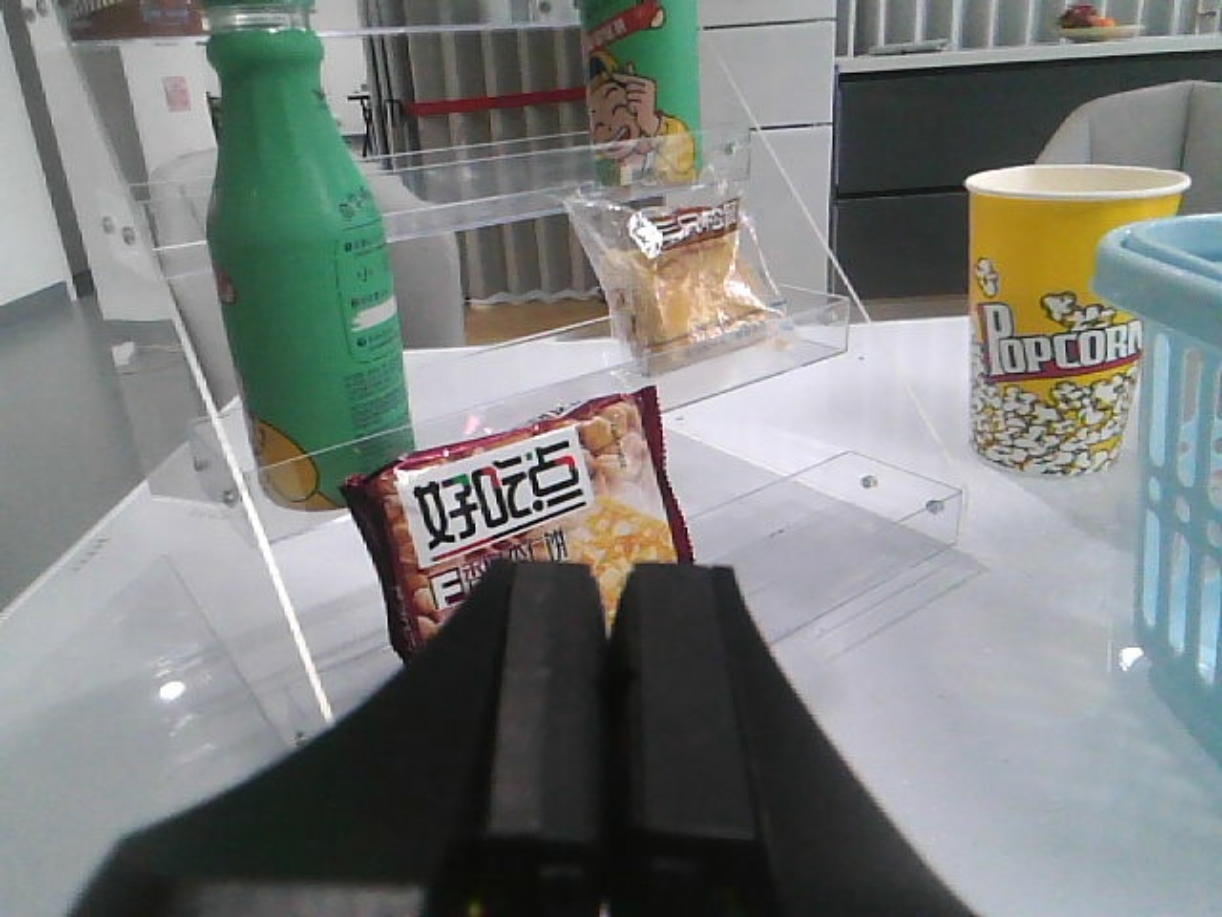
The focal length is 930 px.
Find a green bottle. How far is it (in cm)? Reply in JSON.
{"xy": [308, 287], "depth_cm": 34.8}
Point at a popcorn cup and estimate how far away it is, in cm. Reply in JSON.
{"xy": [1060, 316], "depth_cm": 54.2}
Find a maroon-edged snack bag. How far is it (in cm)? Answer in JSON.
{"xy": [526, 505], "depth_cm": 36.8}
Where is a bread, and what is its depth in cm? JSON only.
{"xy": [678, 285], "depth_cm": 47.8}
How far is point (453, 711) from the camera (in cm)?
8.2
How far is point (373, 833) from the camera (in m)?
0.065
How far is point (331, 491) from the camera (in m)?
0.374
